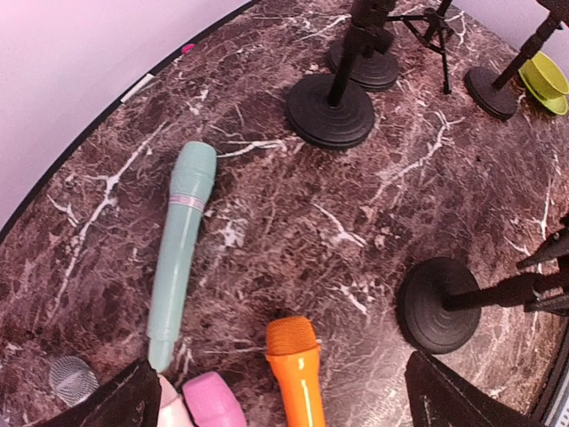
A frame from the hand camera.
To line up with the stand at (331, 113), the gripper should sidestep right.
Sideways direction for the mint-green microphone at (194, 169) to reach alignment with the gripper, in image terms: right.
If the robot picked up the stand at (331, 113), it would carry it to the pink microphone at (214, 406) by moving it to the left in the frame.
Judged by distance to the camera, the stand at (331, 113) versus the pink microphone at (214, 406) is farther.
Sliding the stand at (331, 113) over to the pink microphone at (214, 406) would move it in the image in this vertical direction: down.
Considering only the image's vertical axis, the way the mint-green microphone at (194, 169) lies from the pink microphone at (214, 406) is up.
